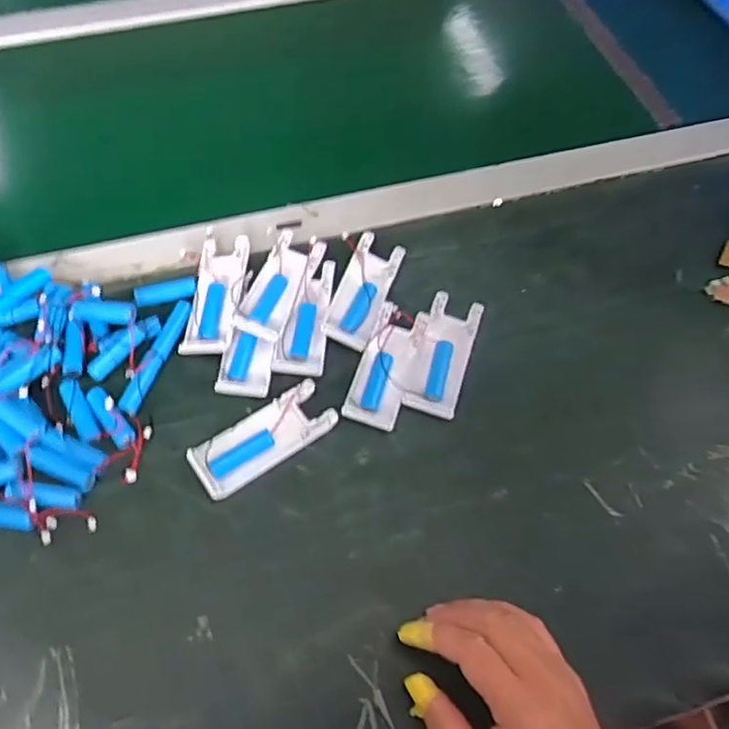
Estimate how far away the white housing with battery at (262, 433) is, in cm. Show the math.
Edge pixels: (203, 487), (334, 408)
True size ≈ 11.1 cm
Apparent size = √((334 − 203)² + (487 − 408)²) = 153 px
Focal length ≈ 610 px
Distance from the camera = focal length × true size ÷ apparent size = 610 × 11.1 ÷ 153 = 44.3 cm
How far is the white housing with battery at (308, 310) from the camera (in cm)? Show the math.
Edge pixels: (316, 242), (300, 376)
True size ≈ 10.8 cm
Apparent size = √((316 − 300)² + (376 − 242)²) = 135 px
Distance from the camera = focal length × true size ÷ apparent size = 610 × 10.8 ÷ 135 = 48.8 cm
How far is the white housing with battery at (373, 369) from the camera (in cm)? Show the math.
Edge pixels: (399, 326), (365, 424)
True size ≈ 8.0 cm
Apparent size = √((399 − 365)² + (424 − 326)²) = 104 px
Distance from the camera = focal length × true size ÷ apparent size = 610 × 8.0 ÷ 104 = 46.9 cm
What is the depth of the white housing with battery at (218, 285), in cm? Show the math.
Edge pixels: (237, 235), (209, 354)
True size ≈ 10.0 cm
Apparent size = √((237 − 209)² + (354 − 235)²) = 122 px
Distance from the camera = focal length × true size ÷ apparent size = 610 × 10.0 ÷ 122 = 50.0 cm
